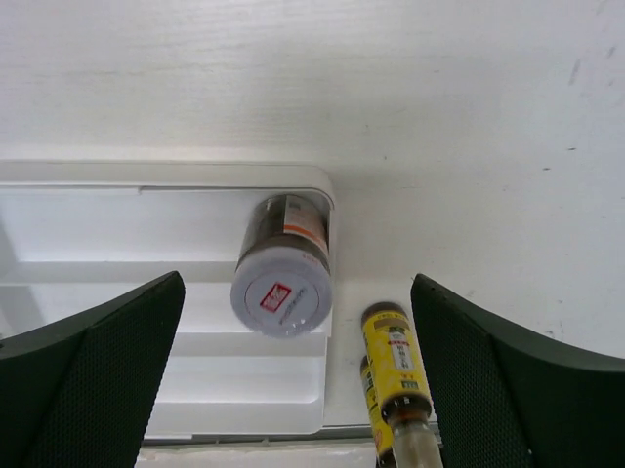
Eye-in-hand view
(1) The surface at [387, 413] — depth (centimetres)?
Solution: 27.0cm
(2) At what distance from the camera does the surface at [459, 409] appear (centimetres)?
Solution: 10.2cm
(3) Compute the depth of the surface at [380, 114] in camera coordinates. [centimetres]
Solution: 27.5cm
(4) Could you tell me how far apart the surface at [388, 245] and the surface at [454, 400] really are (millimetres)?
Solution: 226mm
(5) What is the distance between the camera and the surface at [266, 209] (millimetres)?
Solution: 283mm
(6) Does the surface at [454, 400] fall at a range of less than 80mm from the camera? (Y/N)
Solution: N
